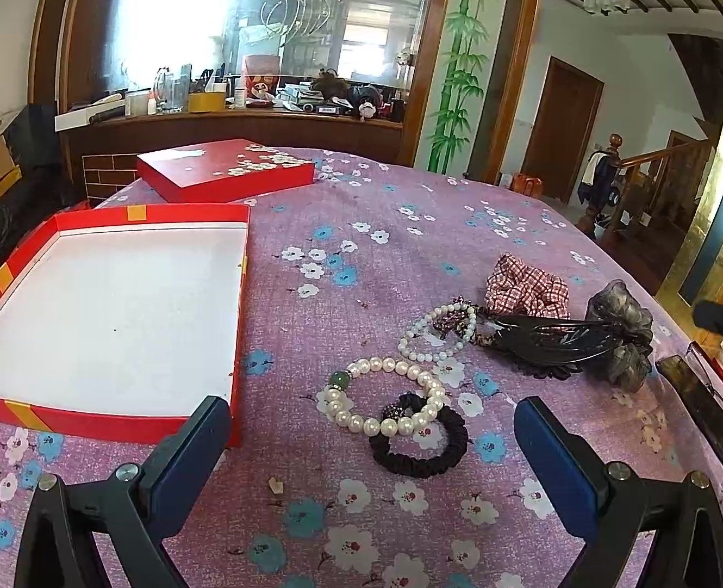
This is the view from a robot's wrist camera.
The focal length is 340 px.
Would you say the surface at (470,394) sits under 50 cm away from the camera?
Yes
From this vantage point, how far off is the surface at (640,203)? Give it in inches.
Roughly 87.3 in
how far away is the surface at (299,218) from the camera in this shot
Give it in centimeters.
Roughly 39.8 cm
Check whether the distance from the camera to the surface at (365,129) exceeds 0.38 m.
Yes
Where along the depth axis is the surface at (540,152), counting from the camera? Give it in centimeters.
Roughly 371.7 cm
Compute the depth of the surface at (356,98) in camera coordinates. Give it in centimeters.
Roughly 78.3 cm
